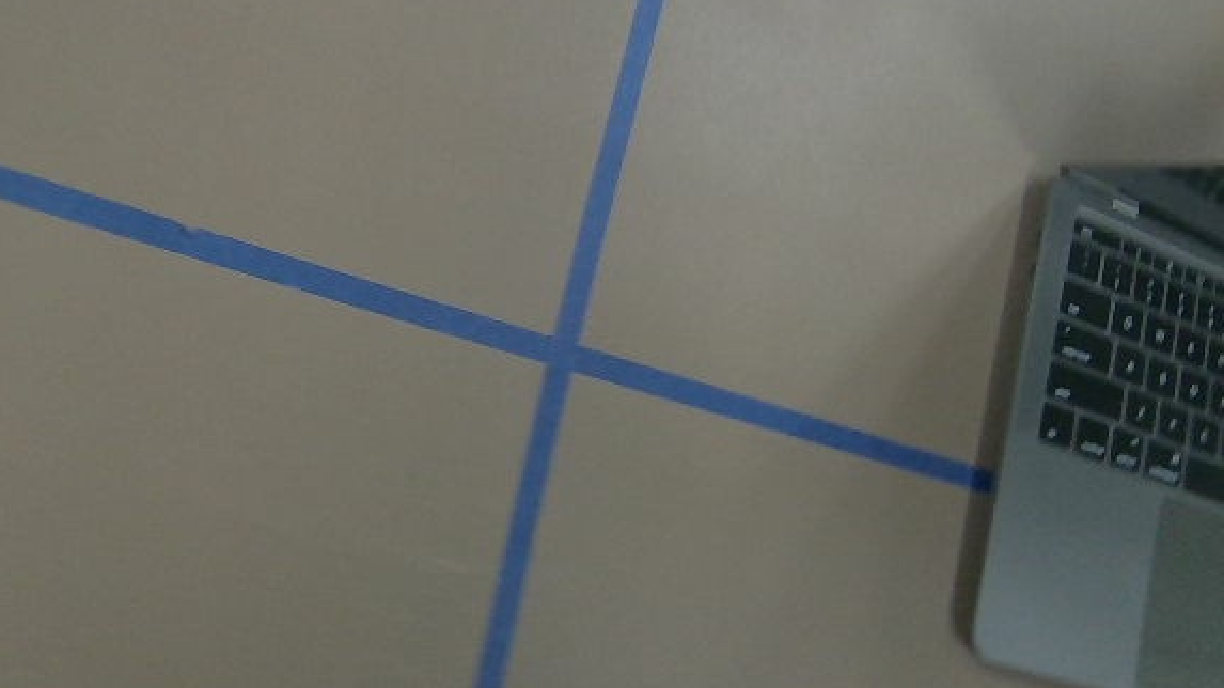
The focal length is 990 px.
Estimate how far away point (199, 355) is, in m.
0.33
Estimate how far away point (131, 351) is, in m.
0.32
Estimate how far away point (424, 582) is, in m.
0.34
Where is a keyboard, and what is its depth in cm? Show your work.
Position in the image: (1135, 368)
Edge pixels: (1129, 474), (1164, 254)
Apparent size = sqrt((1164 - 1129)^2 + (474 - 254)^2) = 223 px
Physical size ≈ 10.3 cm
Depth = focal length * physical size / apparent size = 990 * 10.3 / 223 = 45.7 cm
